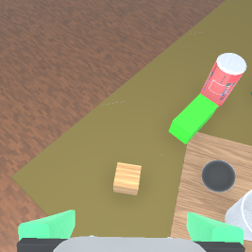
Prompt: In the actual world, the cube at x=127, y=178 is how far from the can at x=224, y=78?
Response: 308 millimetres

Prompt: What's the distance to the ball at x=218, y=176 from the camera position?
Response: 398 millimetres

Prompt: does the camera sit more than 1000 millimetres from the block at x=193, y=118
Response: no

Prompt: I'd like the distance from the camera to the can at x=224, y=78.
Response: 484 millimetres

Prompt: Given 1000 millimetres, is the spot at x=232, y=148 nearer the camera than that?
Response: yes

Prompt: Report the depth difference of the spot at x=47, y=20 with respect to the spot at x=106, y=156.
Response: 1515 millimetres

Prompt: Estimate the distance from the camera to the cube at x=127, y=178.
Response: 406 millimetres

Prompt: Given the spot at x=64, y=163 and the spot at x=24, y=72, return the one closer to the camera.
Response: the spot at x=64, y=163

